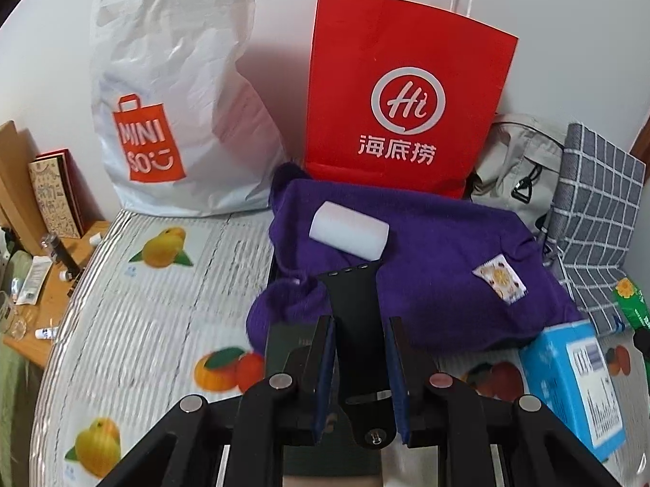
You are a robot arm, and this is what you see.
Which side should I shove the white plastic bag near <172, 75> from, left or right, so it slides out of the frame across the more distant side edge?
=> left
Would turning the camera right swing it away from or toward the white plastic bag near <172, 75>?
=> away from
Suppose a fan blew on the blue box near <575, 387> from the side that faces the centre of the picture. Which way would it get pushed, right or left?
=> right
Would pulling the blue box near <575, 387> to the right bring it closer to the centre of the photo?
=> no
